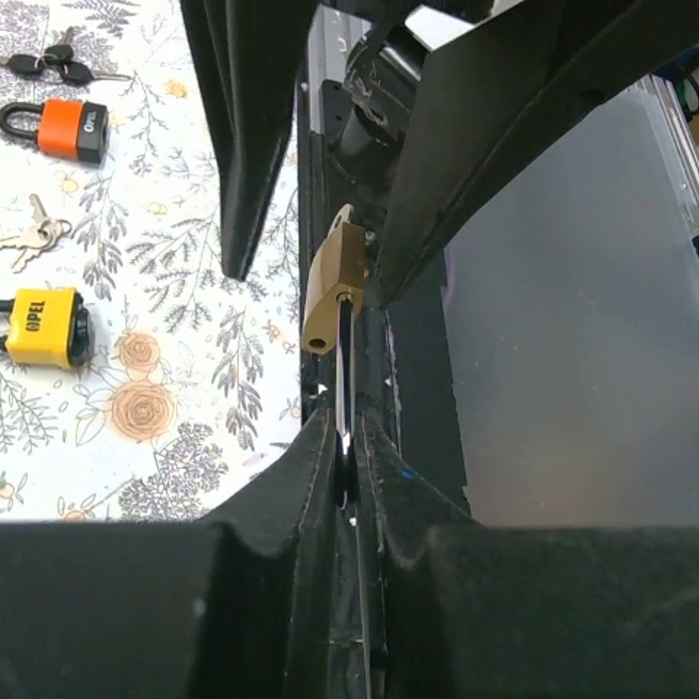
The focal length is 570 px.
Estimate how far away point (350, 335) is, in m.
0.146
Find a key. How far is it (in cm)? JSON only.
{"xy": [21, 64], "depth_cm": 43.3}
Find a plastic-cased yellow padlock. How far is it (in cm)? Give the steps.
Position in the image: (50, 321)
Endpoints: (26, 290), (26, 363)
Size in pixels = 363 - 290 = 73 px
Physical size ~ 4.5 cm
Depth = focal length * physical size / size in pixels = 570 * 4.5 / 73 = 35.1 cm
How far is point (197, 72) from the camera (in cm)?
15.0
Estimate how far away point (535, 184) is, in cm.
63.3
